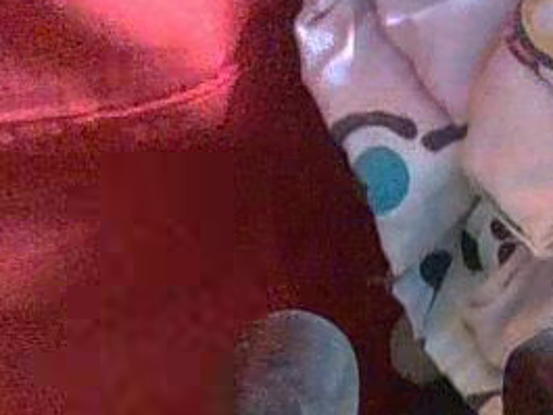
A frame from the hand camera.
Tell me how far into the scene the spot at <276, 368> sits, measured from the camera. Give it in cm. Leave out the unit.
8.5
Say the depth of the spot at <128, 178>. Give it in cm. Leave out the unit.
35.4
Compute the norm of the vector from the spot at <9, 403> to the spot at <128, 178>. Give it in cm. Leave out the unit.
12.7
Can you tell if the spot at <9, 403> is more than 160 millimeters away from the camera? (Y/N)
Y
